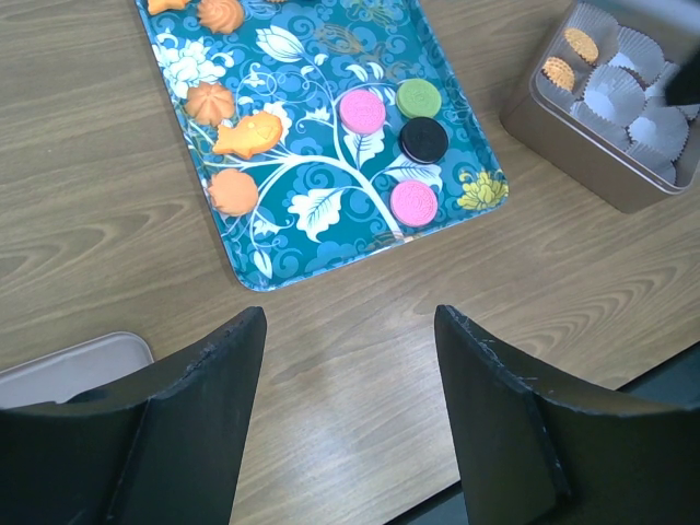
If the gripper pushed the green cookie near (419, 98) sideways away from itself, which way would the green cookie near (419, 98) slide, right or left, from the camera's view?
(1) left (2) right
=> 2
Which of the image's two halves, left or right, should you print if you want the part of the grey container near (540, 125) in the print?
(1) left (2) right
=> 2
